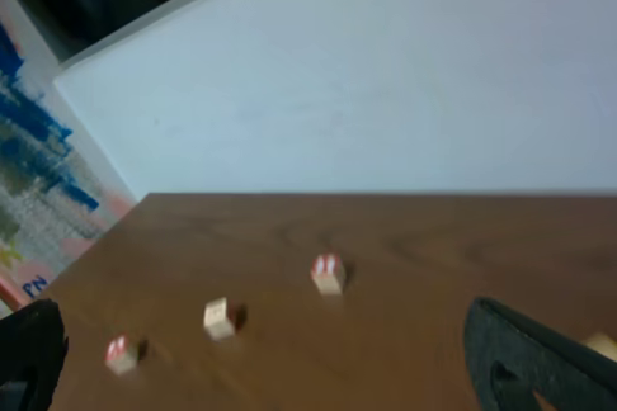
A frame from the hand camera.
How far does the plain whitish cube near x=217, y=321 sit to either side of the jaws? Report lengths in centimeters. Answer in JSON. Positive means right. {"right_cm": -5.3}
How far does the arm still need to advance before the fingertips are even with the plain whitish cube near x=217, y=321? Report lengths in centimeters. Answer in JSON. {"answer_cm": 32.5}
